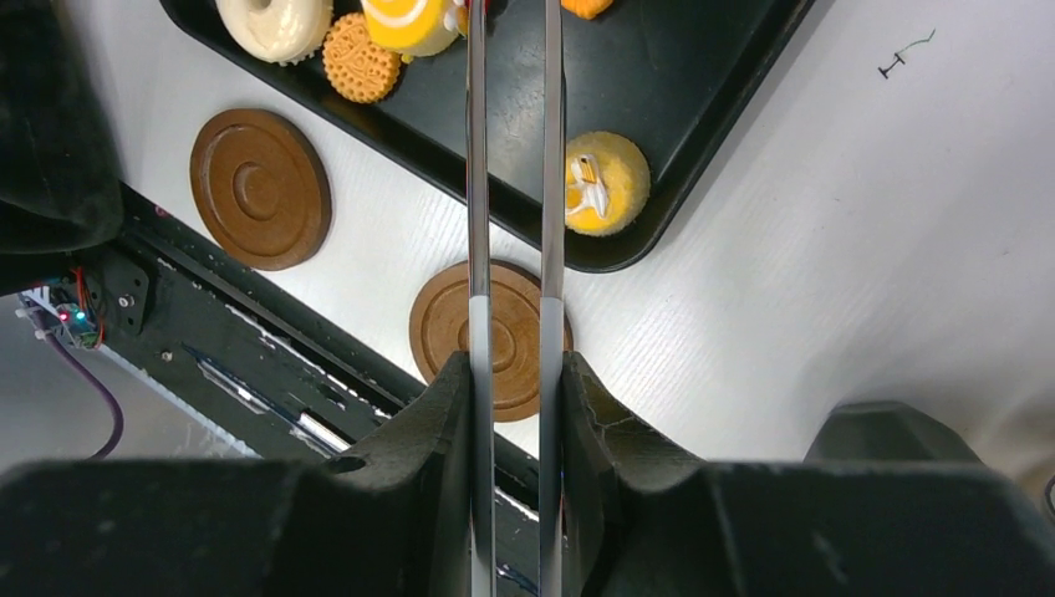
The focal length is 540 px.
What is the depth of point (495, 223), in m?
0.301
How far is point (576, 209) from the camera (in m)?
0.273
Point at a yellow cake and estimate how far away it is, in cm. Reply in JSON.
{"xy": [610, 179], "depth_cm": 26.6}
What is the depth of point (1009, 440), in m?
0.275
